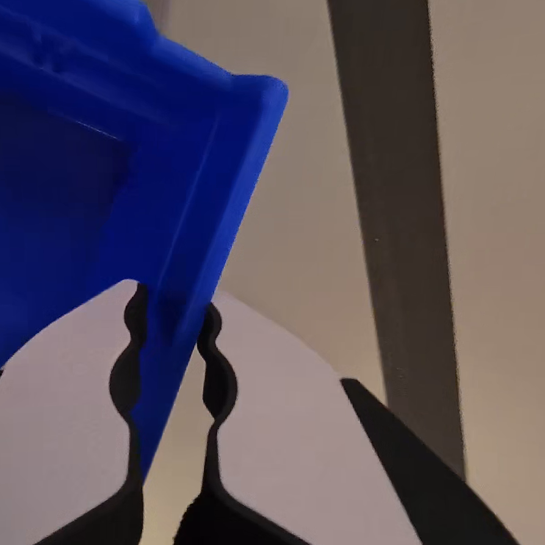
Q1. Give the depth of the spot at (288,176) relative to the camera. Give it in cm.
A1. 23.3 cm

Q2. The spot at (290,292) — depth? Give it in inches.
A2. 9.7 in

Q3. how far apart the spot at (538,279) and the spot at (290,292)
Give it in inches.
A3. 6.1 in

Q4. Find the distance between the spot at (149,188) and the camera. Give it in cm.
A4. 16.9 cm

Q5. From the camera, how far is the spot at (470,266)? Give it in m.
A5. 0.291 m

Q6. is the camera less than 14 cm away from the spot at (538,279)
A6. no

